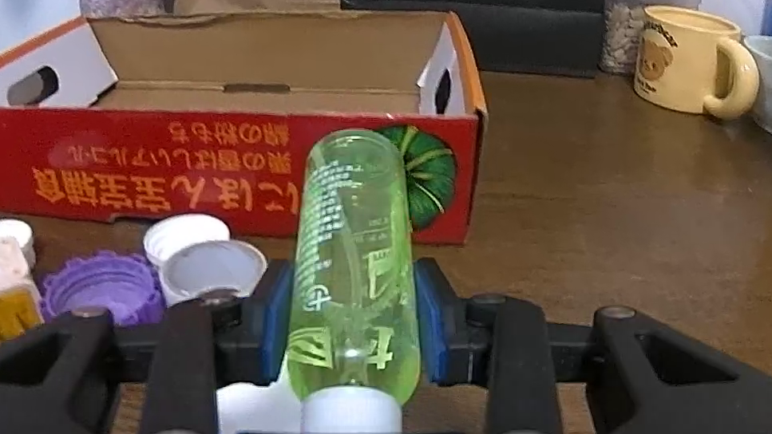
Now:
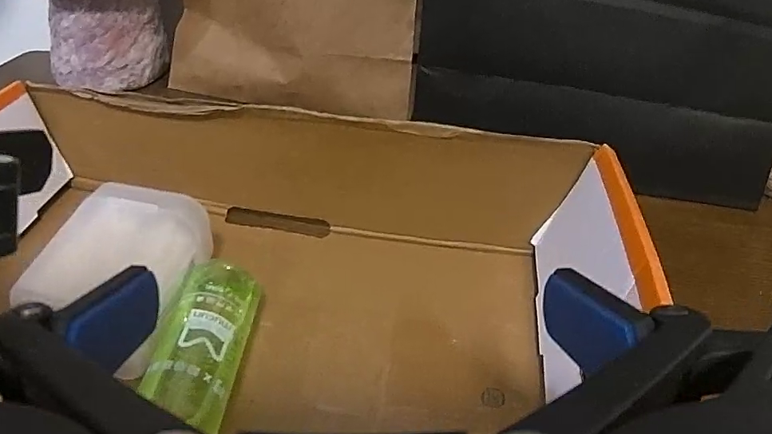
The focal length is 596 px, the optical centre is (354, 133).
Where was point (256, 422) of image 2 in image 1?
hidden
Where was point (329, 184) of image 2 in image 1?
[287, 58]
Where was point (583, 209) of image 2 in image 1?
[442, 55]
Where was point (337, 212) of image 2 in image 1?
[293, 78]
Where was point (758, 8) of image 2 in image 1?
out of view
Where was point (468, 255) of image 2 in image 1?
[377, 96]
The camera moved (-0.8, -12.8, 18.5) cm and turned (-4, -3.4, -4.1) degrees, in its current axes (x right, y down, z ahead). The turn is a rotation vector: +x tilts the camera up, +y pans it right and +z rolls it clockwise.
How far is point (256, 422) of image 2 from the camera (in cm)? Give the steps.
In image 1: hidden, so can't triangulate
Estimated depth ≈ 21.1 cm
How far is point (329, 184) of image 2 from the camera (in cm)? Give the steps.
In image 1: (287, 58)
Lens distortion: small
With the camera's turn undone = (287, 58) rotated by (4, 3.4, 4.1) degrees = (329, 12)
Parallax in y = 12 − 184 = -172 px
Pixels from centre = 12 − 133 = -121 px
Depth = (focal length × move down − pixels from centre × move ahead) / parallax = (596 × (-12.8) − (-121) × 18.5) / (-172) = (-7628.8 − (-2238.5)) / (-172) = -5390.3 / (-172) = 31.3 cm
